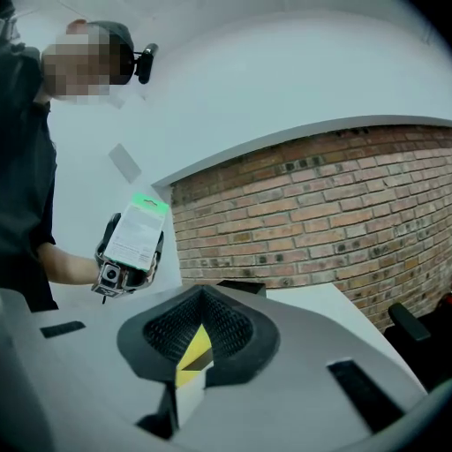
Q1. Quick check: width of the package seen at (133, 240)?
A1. around 7.1 centimeters

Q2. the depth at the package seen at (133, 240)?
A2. around 19.3 centimeters

